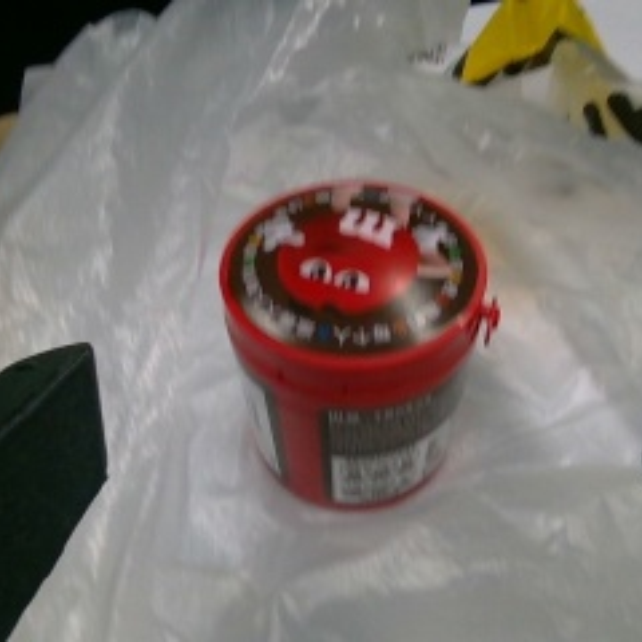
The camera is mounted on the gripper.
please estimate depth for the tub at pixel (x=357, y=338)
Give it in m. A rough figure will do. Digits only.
0.13
